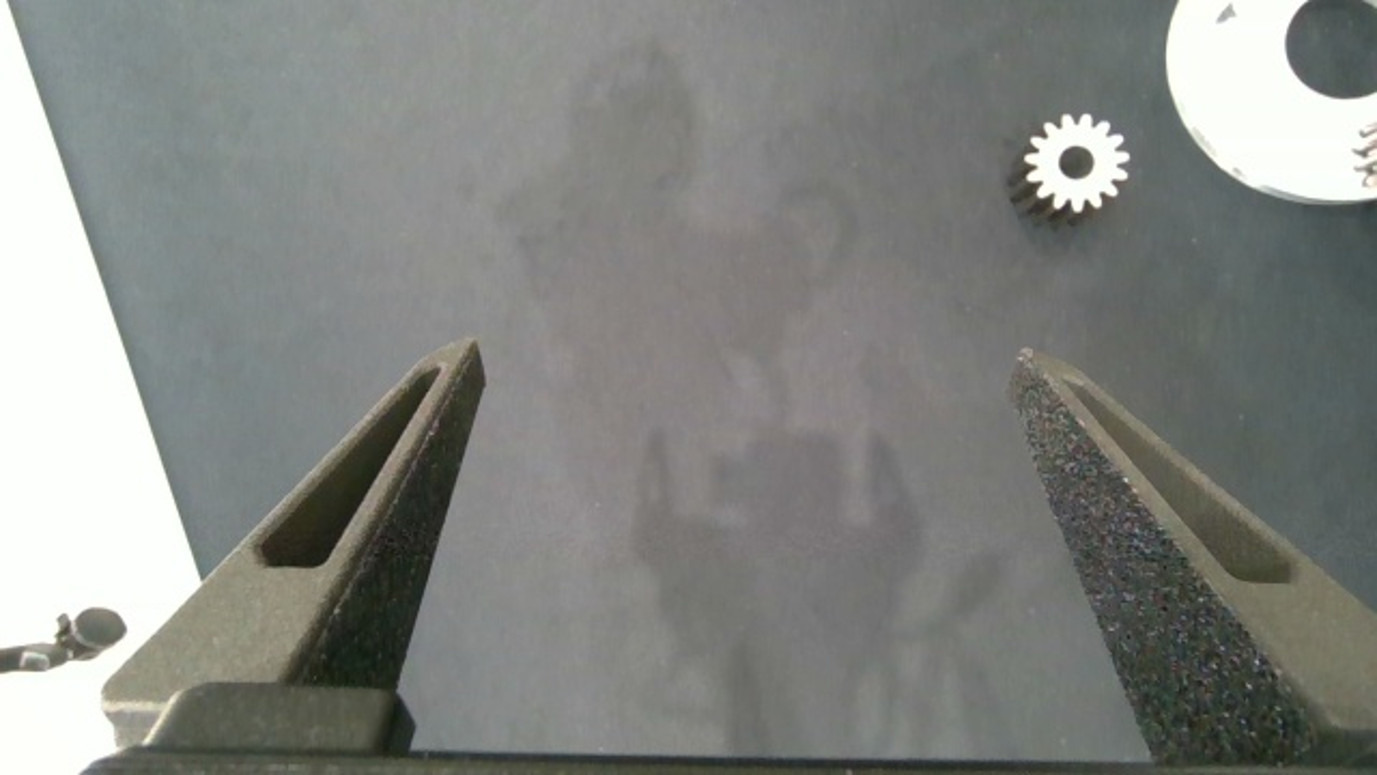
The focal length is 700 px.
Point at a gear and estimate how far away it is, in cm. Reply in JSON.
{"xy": [1072, 173], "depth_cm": 30.6}
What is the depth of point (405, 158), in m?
0.353
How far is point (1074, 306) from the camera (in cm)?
31.9
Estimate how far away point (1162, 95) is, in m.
0.316
